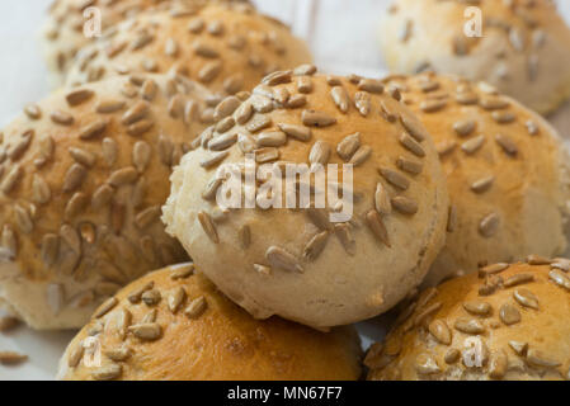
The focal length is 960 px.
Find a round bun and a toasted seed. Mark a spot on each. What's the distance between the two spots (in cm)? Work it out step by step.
Round bun: pixel (202, 338), depth ~ 28.7 cm
Toasted seed: pixel (377, 227), depth ~ 27.2 cm
Difference in the image plane ~ 6.1 cm
Depth difference = 28.7 - 27.2 = 1.5 cm
Total distance = sqrt(difference in the image plane**2 + depth difference**2) = sqrt(6.1**2 + 1.5**2) = 6.3 cm
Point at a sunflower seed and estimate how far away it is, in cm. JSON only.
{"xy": [282, 259], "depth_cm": 26.8}
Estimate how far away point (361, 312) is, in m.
0.28
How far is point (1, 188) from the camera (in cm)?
31.8
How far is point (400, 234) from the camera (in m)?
0.28
